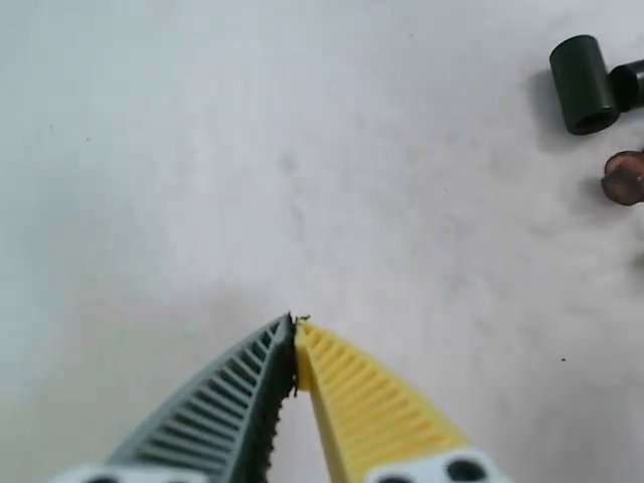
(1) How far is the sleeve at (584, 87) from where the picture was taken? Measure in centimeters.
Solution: It's 17 centimeters away.
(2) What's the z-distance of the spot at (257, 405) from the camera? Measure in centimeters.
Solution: Roughly 10 centimeters.
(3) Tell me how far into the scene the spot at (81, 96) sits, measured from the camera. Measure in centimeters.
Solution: Close to 21 centimeters.
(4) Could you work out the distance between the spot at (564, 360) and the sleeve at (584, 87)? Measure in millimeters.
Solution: Approximately 101 millimeters.
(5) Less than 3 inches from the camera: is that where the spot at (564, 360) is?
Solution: no
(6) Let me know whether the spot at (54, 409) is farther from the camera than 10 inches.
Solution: no
